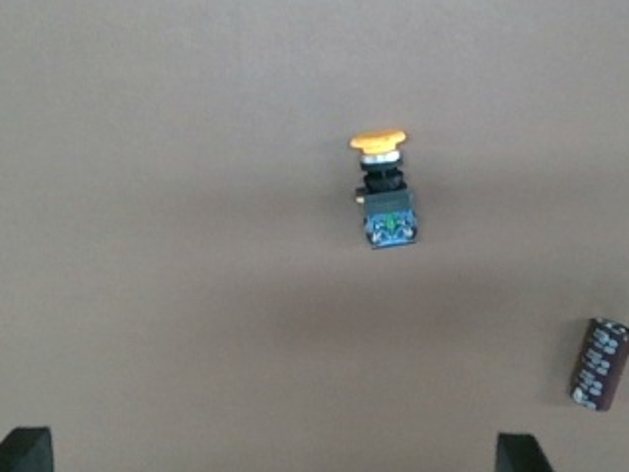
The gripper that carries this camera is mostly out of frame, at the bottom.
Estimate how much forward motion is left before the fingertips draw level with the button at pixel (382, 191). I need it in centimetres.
37.0
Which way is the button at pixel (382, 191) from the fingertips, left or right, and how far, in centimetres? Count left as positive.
-5.0
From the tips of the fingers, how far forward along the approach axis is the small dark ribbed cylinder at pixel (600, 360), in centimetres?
36.6
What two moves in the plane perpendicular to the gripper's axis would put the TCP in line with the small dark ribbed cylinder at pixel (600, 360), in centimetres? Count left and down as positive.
(-20.7, 11.6)
